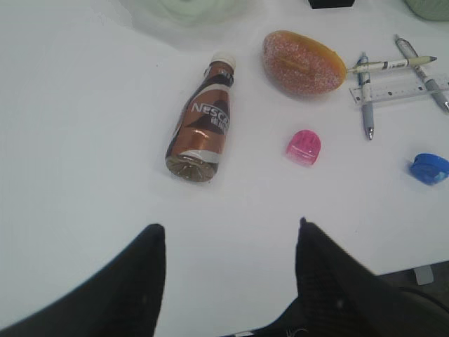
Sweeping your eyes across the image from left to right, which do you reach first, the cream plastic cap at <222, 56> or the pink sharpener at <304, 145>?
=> the cream plastic cap
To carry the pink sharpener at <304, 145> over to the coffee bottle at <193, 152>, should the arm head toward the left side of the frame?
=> yes
